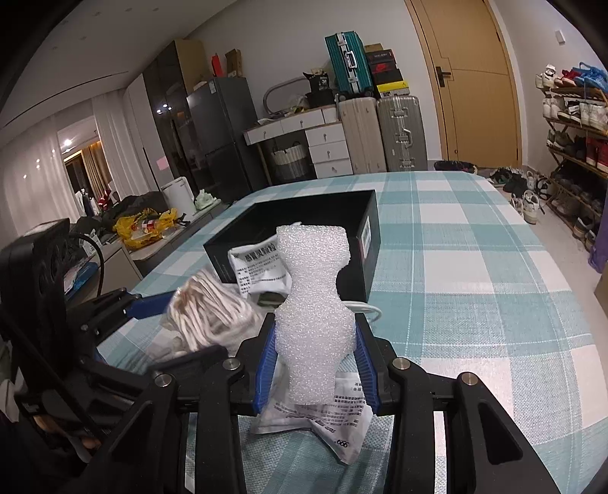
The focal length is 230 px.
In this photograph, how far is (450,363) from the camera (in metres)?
0.144

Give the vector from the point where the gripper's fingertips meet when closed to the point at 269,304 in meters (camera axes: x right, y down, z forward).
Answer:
(-0.041, 0.000, 0.070)

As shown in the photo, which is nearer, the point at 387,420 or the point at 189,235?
the point at 387,420

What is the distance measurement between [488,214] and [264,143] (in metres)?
2.375

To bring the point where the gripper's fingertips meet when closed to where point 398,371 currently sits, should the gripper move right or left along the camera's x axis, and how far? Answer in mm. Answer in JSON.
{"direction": "right", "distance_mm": 28}

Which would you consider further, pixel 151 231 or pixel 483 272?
pixel 151 231

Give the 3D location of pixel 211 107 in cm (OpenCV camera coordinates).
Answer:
(-107.2, -161.1, 184.5)

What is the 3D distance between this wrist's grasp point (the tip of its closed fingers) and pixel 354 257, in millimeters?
79

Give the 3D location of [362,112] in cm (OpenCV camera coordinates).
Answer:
(37.6, -120.3, 155.8)

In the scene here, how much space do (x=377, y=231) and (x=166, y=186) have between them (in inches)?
46.15

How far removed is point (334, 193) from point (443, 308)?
0.185m

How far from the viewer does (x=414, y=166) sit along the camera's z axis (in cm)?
167.0

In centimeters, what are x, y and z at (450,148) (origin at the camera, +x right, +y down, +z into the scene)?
(135.3, -114.2, 183.6)

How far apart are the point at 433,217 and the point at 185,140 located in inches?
119.51

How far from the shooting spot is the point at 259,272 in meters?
0.209

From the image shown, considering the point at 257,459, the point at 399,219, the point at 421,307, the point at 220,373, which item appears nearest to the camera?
the point at 220,373

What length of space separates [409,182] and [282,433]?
521 mm

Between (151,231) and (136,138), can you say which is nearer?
(151,231)

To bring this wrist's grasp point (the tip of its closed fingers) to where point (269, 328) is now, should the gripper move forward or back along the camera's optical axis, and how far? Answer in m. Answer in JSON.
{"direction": "back", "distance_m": 0.026}

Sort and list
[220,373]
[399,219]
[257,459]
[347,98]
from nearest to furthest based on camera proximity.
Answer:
[220,373], [257,459], [399,219], [347,98]

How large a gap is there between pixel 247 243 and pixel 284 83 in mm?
2478

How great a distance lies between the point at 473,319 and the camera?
0.549 feet

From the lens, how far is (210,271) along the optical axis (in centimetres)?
35.1

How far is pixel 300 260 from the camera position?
113 millimetres

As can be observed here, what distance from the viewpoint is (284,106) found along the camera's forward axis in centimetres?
203.5

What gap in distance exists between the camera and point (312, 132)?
1.814 metres

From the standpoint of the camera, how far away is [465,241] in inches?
10.25
